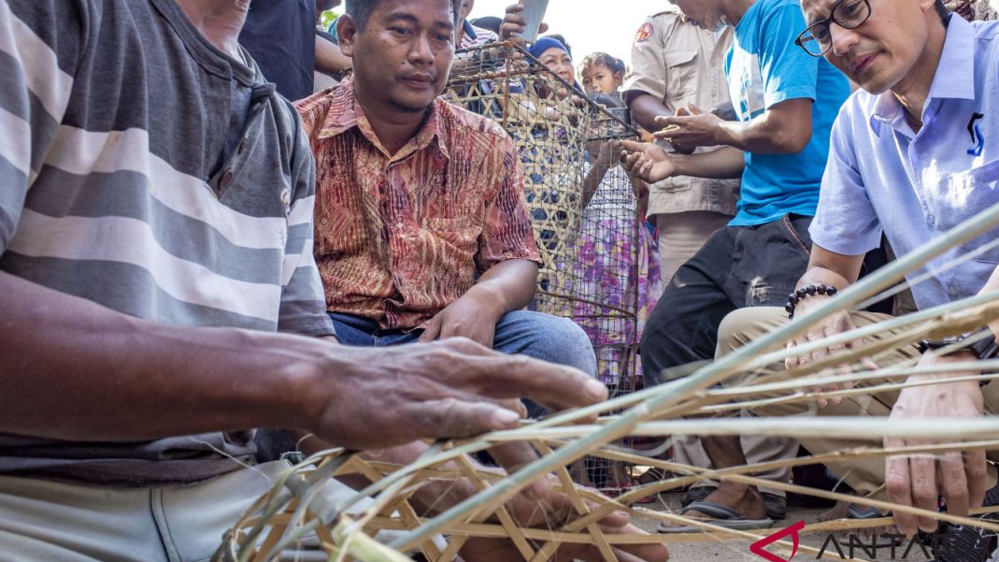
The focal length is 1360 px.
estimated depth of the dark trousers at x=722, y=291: 3.3 m.
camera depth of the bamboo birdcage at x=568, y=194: 3.4 m.
